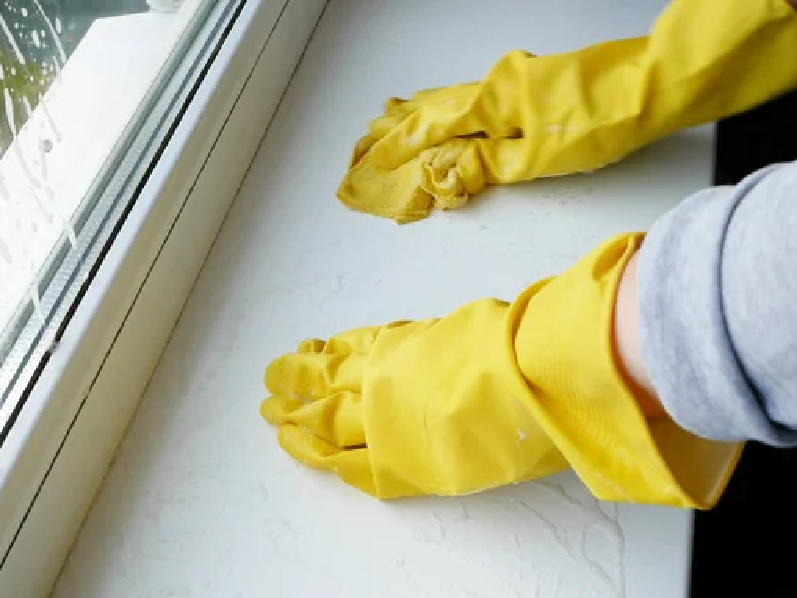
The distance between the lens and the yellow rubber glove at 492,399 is 73.8 centimeters.
